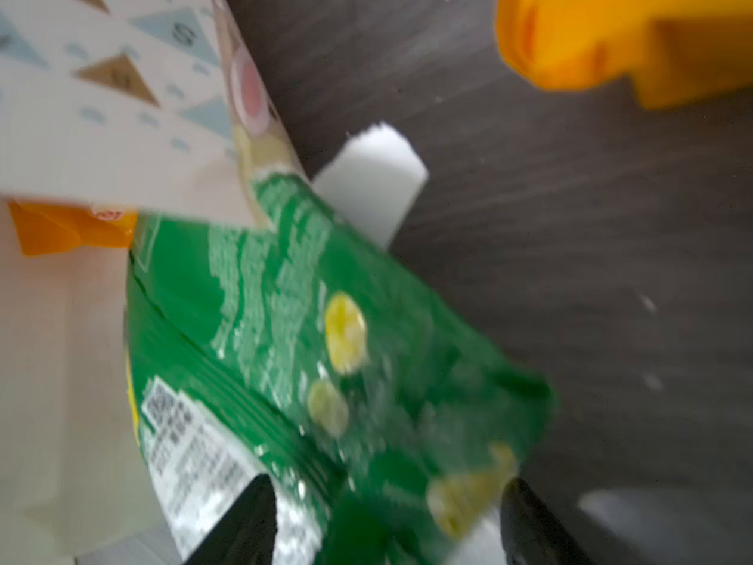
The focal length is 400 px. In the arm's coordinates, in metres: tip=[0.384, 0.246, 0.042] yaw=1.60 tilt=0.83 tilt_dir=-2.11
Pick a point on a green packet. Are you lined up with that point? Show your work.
Green packet: pixel (278, 407)
Spot straight below the gripper: (382, 497)
Offset right in the image ≈ -0.017 m
Offset up in the image ≈ 0.020 m
Image right, in the arm's axes = (cos(yaw), sin(yaw)) = (cos(1.60), sin(1.60)) = (-0.029, 1.000)
Image up, in the arm's axes = (-sin(yaw), cos(yaw)) = (-1.000, -0.029)
Move = offset right × image right + offset up × image up = -0.017 × (-0.029, 1.000) + 0.020 × (-1.000, -0.029) = (-0.020, -0.018) m
Goal = tip + move = (0.384, 0.246) + (-0.020, -0.018) = (0.364, 0.228) m
Distance to move = √((-0.020)² + (-0.018)²) = 0.027 m
Lined up (within 0.02 m)? 0.027 ≥ 0.02, so no
